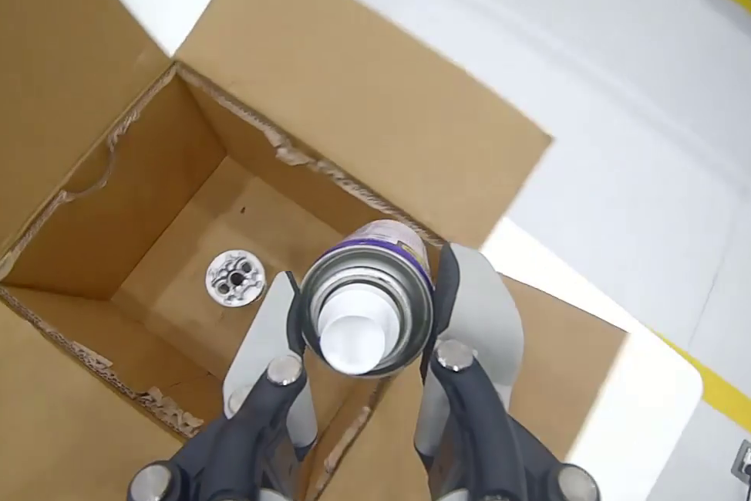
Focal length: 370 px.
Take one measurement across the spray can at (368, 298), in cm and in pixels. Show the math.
Physical size ~ 3.7 cm
Edge pixels: (299, 298), (432, 298)
Apparent size = 432 - 299 = 133 px
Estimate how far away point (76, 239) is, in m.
0.329
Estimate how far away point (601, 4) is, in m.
1.308
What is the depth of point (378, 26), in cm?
30.3
